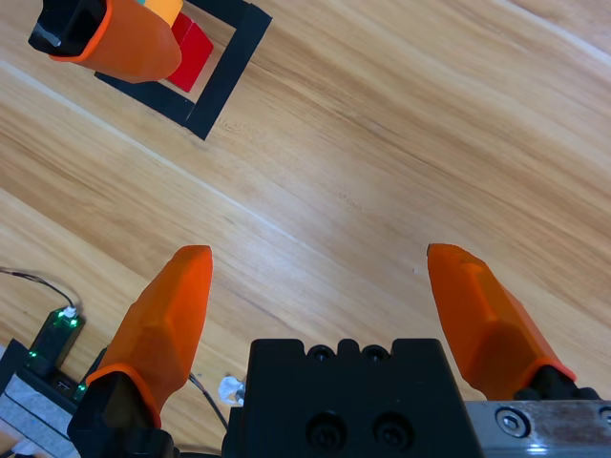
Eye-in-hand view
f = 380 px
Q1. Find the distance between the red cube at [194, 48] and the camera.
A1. It's 25.4 cm away.

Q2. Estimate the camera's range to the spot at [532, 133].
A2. 26.1 cm.

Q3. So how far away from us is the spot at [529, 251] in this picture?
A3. I'd estimate 26.9 cm.

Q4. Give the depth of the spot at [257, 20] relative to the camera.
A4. About 27.2 cm from the camera.

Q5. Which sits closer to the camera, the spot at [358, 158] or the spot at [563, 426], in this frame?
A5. Should be the spot at [563, 426].

